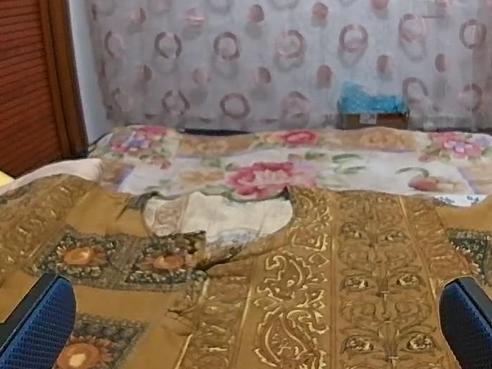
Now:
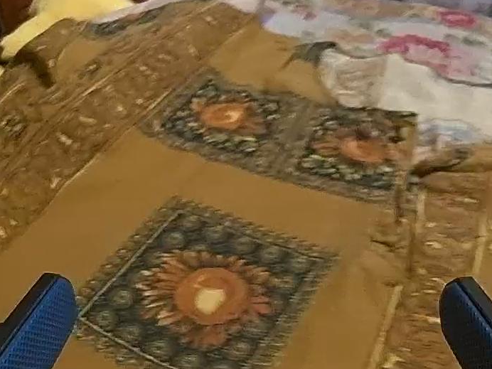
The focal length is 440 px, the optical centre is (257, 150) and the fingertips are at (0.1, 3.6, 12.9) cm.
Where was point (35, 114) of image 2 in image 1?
out of view
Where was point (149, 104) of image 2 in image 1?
[29, 254]
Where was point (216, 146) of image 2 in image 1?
[75, 276]
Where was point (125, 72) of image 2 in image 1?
[10, 233]
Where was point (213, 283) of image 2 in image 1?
[78, 351]
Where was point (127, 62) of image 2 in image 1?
[10, 226]
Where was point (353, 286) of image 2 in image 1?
[158, 338]
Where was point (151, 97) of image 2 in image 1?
[29, 249]
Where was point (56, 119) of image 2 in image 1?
out of view
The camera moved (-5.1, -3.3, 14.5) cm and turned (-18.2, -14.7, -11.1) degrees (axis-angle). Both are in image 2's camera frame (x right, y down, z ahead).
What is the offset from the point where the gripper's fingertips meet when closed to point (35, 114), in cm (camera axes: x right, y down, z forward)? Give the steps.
Match in image 1: out of view, so can't triangulate
Depth by eye ≈ 25.8 cm
Right of the camera ≈ -14.3 cm
Down from the camera ≈ -2.3 cm
From the fingertips = (right, down, depth) - fingertips = (-14.3, -2.3, 25.8) - (0.1, 3.6, 12.9) = (-14.4, -5.9, 12.9) cm
Between the fingers? no
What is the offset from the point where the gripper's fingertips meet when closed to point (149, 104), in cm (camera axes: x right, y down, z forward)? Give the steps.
Match in image 1: (29, 254)
Lens distortion: too large to triangulate
Depth by eye ≈ 30.0 cm
Right of the camera ≈ -7.5 cm
Down from the camera ≈ -3.2 cm
From the fingertips = (right, down, depth) - fingertips = (-7.5, -3.2, 30.0) - (0.1, 3.6, 12.9) = (-7.6, -6.8, 17.1) cm
Between the fingers? no
